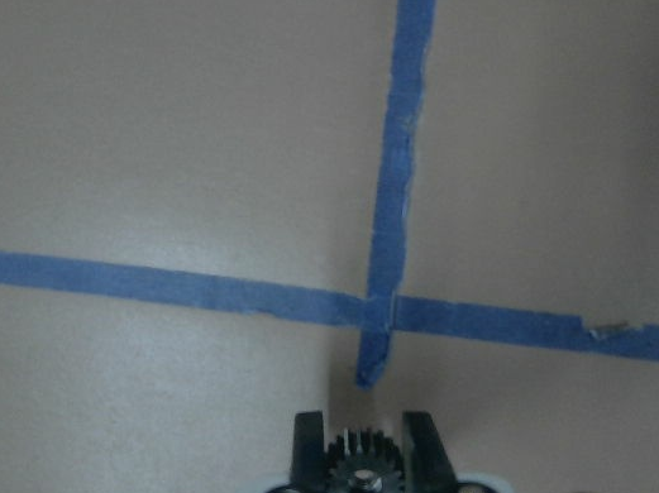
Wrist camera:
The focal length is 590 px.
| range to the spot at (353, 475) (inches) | 6 |
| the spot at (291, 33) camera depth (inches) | 6 |
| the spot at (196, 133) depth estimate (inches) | 7 |
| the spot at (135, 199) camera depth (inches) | 7 |
